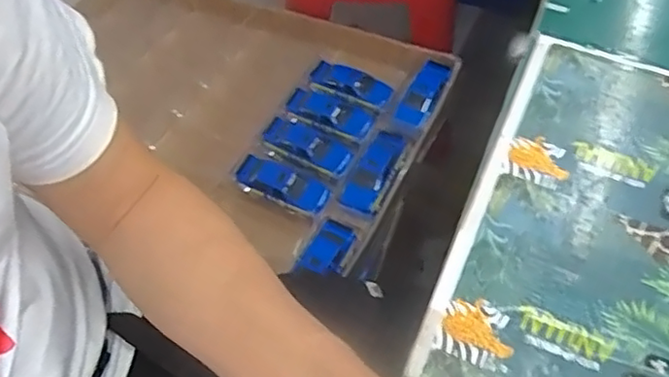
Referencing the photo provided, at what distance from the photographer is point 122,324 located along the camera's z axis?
514mm

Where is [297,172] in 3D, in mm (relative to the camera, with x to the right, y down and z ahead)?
(-50, -22, 847)

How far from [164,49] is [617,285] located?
2.821ft

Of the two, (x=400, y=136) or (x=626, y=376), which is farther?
(x=400, y=136)

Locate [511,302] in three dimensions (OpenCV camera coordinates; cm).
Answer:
(11.2, 7.2, 39.3)

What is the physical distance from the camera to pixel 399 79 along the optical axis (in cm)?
95.8

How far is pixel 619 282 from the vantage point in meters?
0.400

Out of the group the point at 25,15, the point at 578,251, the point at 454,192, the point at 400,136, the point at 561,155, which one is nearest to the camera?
the point at 25,15

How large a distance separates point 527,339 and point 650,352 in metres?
0.072

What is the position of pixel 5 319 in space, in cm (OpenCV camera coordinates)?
(-20.4, 8.1, 38.3)

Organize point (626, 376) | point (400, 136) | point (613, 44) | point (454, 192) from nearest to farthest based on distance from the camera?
point (626, 376)
point (613, 44)
point (400, 136)
point (454, 192)

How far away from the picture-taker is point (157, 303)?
15.44 inches

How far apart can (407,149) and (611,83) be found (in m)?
0.395

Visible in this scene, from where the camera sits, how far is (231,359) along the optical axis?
0.359m

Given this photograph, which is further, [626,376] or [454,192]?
[454,192]

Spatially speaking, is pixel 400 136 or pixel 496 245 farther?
pixel 400 136

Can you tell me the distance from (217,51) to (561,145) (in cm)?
68.9

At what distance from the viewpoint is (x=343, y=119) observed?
904 millimetres

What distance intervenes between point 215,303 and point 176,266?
3.8 centimetres

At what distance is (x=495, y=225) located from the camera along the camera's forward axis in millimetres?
424

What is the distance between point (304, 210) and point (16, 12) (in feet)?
1.743

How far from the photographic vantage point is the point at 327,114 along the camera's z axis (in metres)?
0.908

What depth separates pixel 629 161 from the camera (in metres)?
0.450
